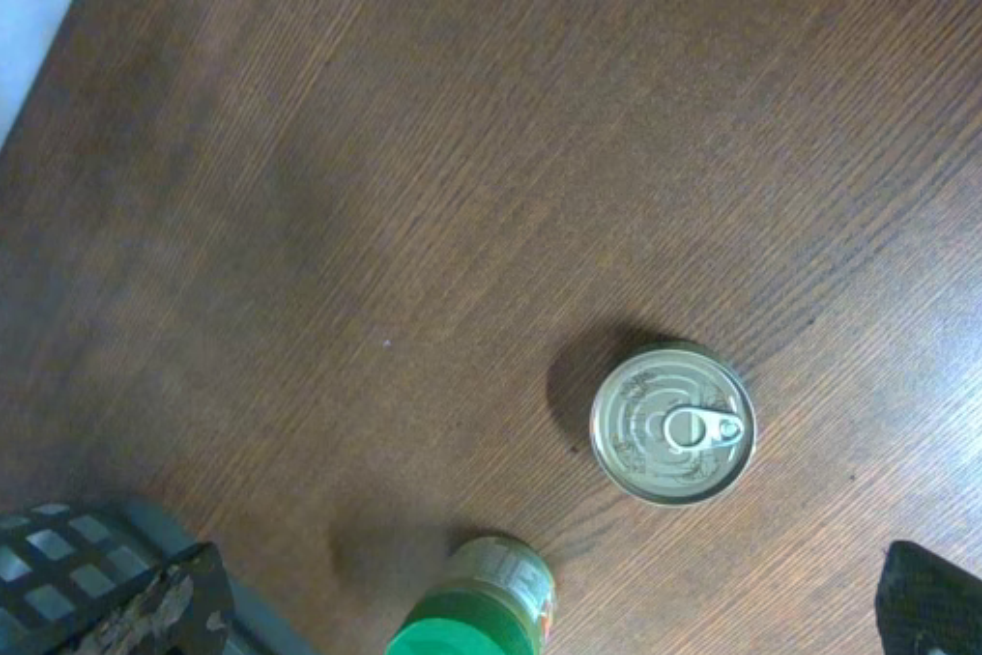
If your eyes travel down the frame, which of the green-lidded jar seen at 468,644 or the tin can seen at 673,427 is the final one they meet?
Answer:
the green-lidded jar
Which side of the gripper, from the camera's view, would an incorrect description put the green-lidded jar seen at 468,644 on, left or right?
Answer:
right
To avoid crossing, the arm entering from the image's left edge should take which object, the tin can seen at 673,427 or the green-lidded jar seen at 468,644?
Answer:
the green-lidded jar
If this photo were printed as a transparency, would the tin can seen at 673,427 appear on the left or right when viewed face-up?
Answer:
right
